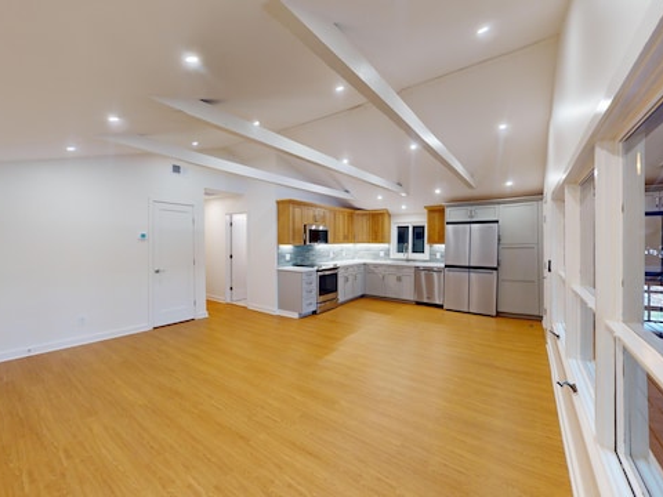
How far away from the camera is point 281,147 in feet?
11.5

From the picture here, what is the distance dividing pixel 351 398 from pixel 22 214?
15.0ft

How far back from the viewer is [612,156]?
4.73ft

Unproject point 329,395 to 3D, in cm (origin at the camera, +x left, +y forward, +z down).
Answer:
(3, 295, 138)

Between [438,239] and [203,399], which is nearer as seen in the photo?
[203,399]

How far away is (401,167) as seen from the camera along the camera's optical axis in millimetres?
5668

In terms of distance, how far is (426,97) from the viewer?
12.8ft

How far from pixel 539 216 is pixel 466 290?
6.02 ft

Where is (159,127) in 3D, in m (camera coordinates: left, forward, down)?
(1.85, 3.24, -1.29)

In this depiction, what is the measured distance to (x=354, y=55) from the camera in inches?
80.5

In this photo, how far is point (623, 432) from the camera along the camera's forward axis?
1405 mm

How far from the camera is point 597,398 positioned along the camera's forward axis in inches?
59.5

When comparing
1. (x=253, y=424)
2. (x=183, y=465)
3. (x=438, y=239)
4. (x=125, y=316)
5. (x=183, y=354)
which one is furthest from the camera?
(x=438, y=239)

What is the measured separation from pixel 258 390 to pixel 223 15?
2.98 m

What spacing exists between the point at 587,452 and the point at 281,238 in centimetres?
515

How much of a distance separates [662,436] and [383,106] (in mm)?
2359

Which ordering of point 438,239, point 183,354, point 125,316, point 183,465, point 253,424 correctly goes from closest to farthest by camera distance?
point 183,465, point 253,424, point 183,354, point 125,316, point 438,239

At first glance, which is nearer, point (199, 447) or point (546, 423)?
point (199, 447)

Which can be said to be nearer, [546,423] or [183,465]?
[183,465]

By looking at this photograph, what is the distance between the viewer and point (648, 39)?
0.80 m

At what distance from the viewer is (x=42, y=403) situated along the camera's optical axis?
2684 millimetres

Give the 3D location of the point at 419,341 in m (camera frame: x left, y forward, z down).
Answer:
(-1.23, 4.56, 1.33)

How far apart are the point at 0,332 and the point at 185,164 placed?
3412 millimetres
